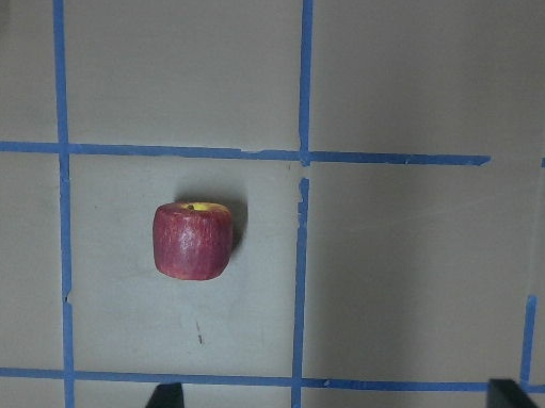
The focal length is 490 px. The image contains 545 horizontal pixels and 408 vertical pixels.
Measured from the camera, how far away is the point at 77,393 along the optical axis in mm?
533

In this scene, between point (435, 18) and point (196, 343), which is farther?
point (196, 343)

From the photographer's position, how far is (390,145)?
0.49 metres

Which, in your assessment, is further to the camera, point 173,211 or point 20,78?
point 20,78

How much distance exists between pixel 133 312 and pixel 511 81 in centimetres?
44.6

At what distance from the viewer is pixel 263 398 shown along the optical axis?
1.721ft

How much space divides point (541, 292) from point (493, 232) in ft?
0.27

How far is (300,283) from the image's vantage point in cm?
50.9

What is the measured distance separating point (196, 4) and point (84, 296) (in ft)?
1.03

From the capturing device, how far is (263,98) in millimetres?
489

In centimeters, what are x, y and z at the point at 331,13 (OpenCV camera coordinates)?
(5.6, -18.3, 47.7)

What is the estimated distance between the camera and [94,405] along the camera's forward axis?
53.3 cm

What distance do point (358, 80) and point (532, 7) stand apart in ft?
0.59

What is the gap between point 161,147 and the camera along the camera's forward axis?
0.50 meters

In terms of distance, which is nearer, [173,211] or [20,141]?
[173,211]

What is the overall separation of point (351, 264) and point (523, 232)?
0.18 metres

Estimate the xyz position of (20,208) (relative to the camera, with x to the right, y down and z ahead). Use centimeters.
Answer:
(-25.4, 0.4, 51.2)

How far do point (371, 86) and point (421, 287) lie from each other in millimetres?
210

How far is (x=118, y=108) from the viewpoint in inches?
19.52

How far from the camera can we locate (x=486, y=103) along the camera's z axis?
48.0 centimetres

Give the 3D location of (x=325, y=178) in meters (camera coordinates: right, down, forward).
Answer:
(0.054, -0.026, 0.495)
